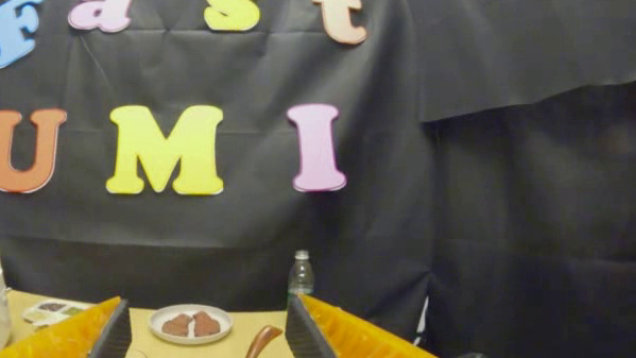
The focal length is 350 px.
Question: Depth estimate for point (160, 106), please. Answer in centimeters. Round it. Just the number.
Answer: 94

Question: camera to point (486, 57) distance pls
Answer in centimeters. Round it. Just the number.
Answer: 96

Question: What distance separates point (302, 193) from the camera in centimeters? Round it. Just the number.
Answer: 105

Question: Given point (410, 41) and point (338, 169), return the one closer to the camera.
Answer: point (338, 169)

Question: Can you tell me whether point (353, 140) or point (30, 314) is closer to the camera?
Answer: point (30, 314)

